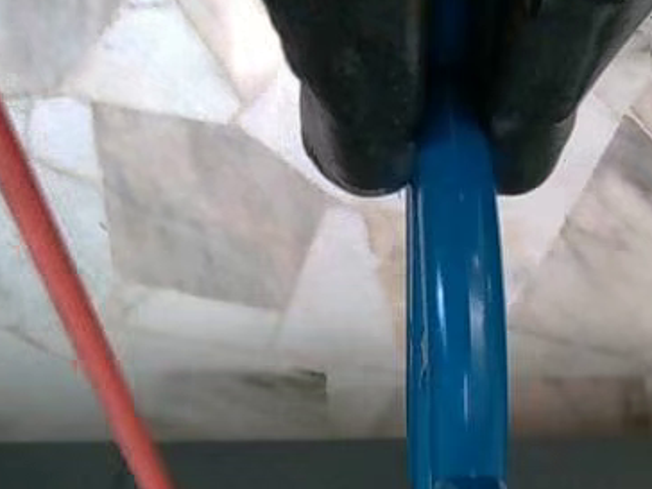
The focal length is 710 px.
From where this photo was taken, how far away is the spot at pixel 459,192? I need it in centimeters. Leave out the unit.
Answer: 7.8
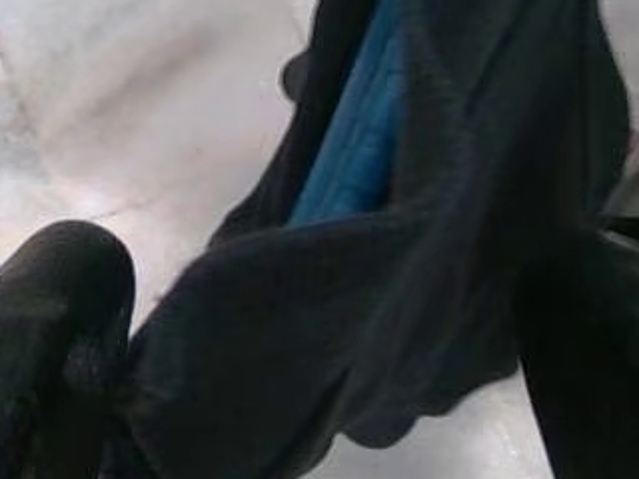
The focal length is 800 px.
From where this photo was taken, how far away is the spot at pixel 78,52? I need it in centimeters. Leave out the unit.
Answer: 87.0
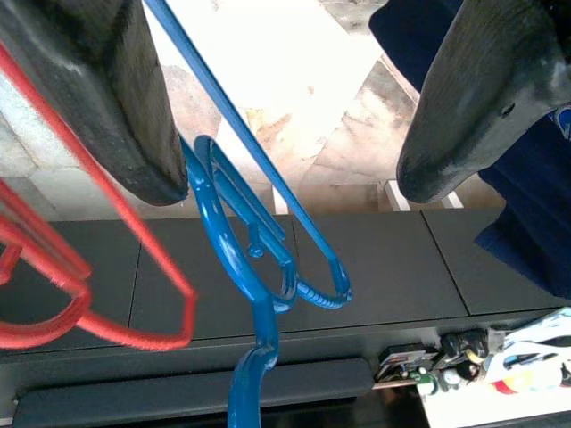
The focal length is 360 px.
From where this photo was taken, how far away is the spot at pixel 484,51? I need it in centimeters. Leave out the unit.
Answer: 6.2
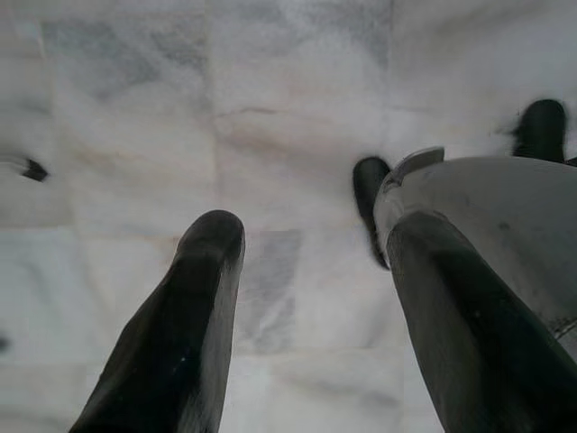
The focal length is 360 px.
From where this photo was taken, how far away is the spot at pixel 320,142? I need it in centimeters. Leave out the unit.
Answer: 57.8
